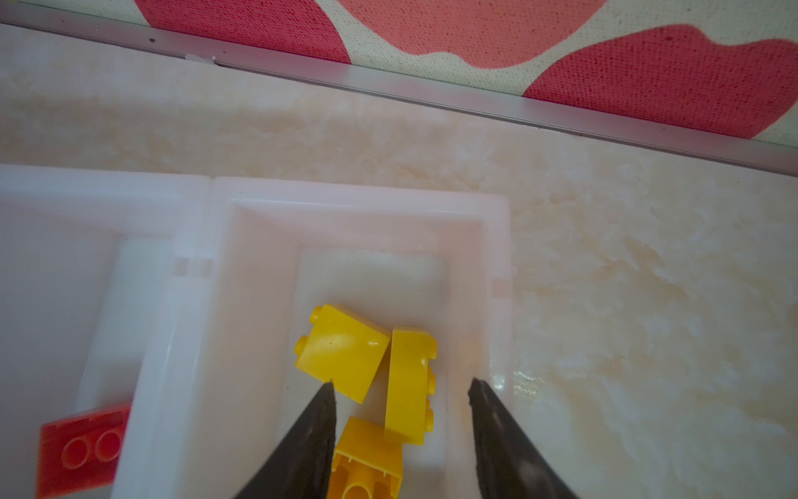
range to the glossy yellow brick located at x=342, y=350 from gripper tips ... 5.3cm.
